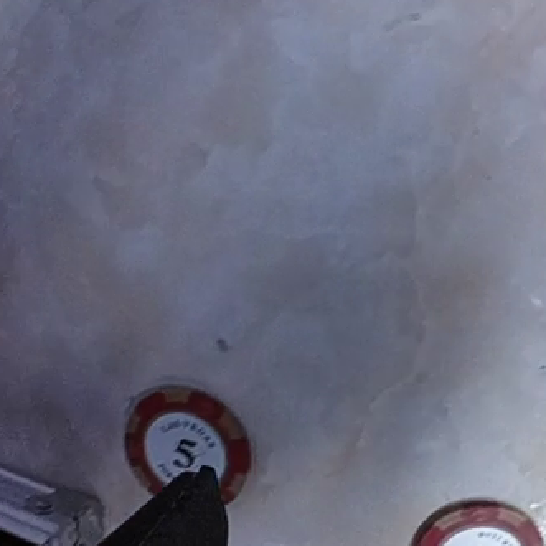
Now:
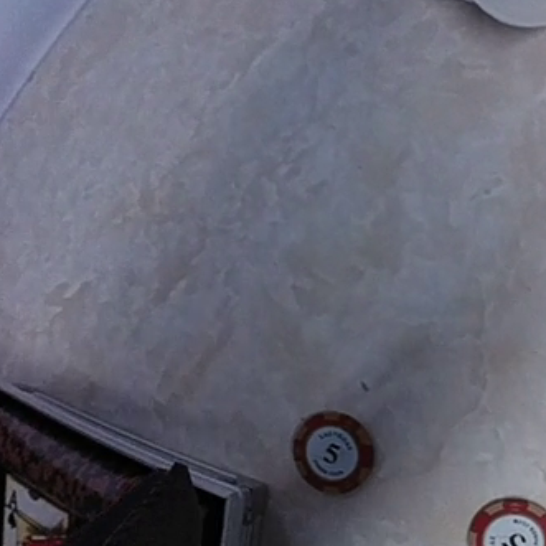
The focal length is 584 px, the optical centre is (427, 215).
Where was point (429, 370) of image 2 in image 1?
[328, 314]
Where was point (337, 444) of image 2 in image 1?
[191, 440]
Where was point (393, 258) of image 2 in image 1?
[257, 126]
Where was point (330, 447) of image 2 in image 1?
[181, 445]
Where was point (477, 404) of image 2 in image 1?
[411, 367]
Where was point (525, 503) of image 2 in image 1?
[494, 509]
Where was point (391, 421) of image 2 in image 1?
[273, 398]
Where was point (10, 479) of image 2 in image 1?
out of view
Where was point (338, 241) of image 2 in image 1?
[166, 102]
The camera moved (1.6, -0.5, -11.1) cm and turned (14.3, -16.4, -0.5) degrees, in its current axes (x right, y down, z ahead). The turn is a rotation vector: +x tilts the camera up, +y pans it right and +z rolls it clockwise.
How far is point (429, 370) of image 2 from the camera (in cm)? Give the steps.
Match in image 1: (328, 314)
Lens distortion: small
With the camera's turn undone = (328, 314) rotated by (-14.3, 16.4, 0.5) degrees = (495, 473)
Parallax in y = 473 - 370 = 103 px
Pixels from centre = 473 - 215 = 258 px
Depth = (focal length * move down - pixels from centre * move ahead) / parallax = (584 * (-0.5) - 258 * (-11.1)) / 103 = (-292 - (-2863.8)) / 103 = 2571.8 / 103 = 25.0 cm
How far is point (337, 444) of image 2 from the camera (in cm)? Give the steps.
Match in image 1: (191, 440)
Lens distortion: too large to triangulate
Estimated depth: about 25.6 cm
